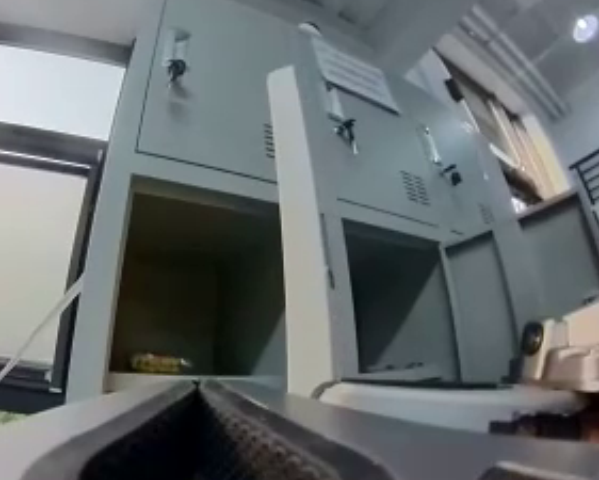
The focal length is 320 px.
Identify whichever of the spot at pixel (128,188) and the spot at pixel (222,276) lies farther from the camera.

The spot at pixel (222,276), I'd say.

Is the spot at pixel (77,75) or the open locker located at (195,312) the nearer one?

It looks like the open locker located at (195,312) is nearer.

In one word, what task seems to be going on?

Storing

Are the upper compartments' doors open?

No, the upper doors are closed.

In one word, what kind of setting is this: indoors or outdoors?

Indoors

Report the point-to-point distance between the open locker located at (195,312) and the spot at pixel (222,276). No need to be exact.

Just about 4 inches.

